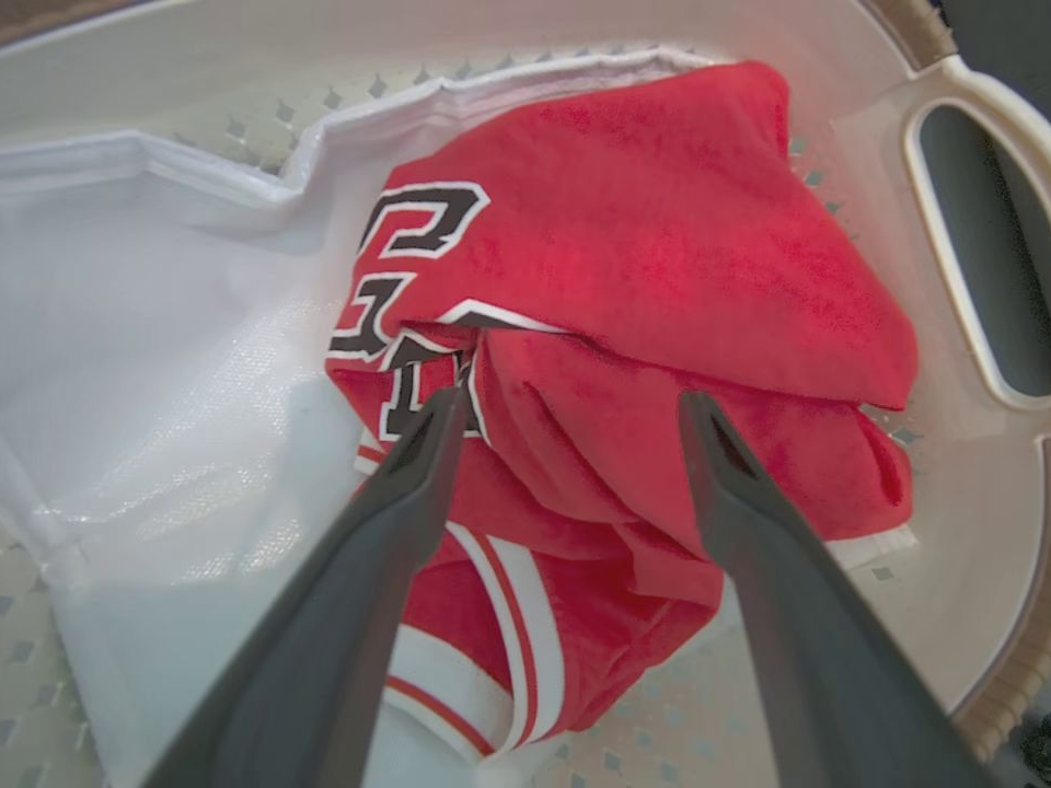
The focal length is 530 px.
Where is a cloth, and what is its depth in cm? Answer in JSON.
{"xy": [607, 261], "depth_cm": 13.9}
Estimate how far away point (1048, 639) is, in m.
0.146
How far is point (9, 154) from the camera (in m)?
0.095
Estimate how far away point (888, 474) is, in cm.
17.5
